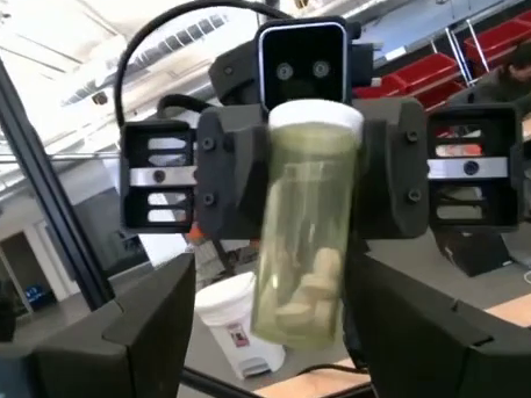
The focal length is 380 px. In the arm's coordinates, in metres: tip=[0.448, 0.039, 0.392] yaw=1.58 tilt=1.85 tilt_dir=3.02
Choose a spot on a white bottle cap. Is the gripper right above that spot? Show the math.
White bottle cap: pixel (302, 111)
Spot straight below the gripper: (269, 266)
Error right in the image ~ 0.027 m
Error up in the image ~ 0.000 m
Image right, in the arm's axes = (cos(yaw), sin(yaw)) = (cos(1.58), sin(1.58)) = (-0.009, 1.000)
Image up, in the arm's axes = (-sin(yaw), cos(yaw)) = (-1.000, -0.009)
Move = error right * image right + error up * image up = 0.027 * (-0.009, 1.000) + 0.000 * (-1.000, -0.009) = (0.000, 0.027) m
Goal = tip + move = (0.448, 0.039) + (0.000, 0.027) = (0.448, 0.066) m
Length of the move = sqrt(0.000**2 + 0.027**2) = 0.027 m
Lined up (within 0.02 m)? 0.027 >= 0.02, so no
